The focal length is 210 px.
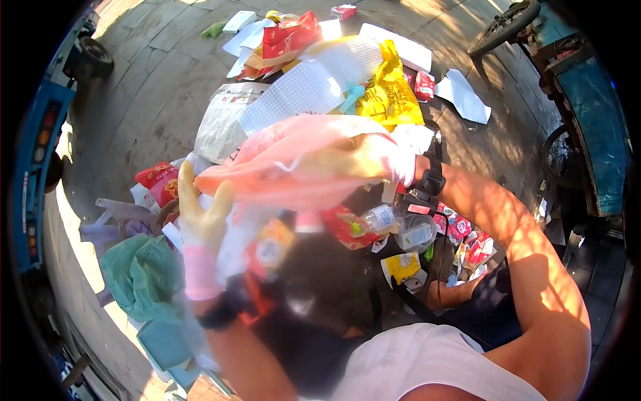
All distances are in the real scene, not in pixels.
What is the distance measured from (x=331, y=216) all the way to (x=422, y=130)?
382mm

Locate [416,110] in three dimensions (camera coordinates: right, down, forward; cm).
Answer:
(28.4, -32.8, 55.4)

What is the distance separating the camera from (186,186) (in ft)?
0.80

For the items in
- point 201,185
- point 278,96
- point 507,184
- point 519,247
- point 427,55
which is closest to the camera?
point 519,247

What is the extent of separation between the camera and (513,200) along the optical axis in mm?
223

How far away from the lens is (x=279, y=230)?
53.7cm

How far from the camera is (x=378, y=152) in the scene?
26.3 centimetres

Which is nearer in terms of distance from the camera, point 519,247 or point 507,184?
point 519,247

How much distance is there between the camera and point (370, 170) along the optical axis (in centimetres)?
27.2

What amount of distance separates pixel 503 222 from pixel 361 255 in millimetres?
452

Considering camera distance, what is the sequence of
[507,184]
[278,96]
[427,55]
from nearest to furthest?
1. [278,96]
2. [427,55]
3. [507,184]

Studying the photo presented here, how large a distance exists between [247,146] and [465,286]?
1.901 ft

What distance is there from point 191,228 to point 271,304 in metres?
0.42

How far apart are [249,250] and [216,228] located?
12.44 inches

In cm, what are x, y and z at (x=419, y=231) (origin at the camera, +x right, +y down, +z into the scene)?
(29.4, 5.9, 61.4)

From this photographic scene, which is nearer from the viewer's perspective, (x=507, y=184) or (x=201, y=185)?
(x=201, y=185)

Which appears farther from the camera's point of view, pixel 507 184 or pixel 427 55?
pixel 507 184

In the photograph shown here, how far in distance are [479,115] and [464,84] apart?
0.475 feet

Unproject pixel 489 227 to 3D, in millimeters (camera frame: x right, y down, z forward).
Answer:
(264, 23, 259)

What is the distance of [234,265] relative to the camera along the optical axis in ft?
1.76

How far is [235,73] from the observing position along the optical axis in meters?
0.54

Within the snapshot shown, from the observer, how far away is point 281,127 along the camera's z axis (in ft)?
0.90

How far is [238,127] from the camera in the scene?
1.645 feet
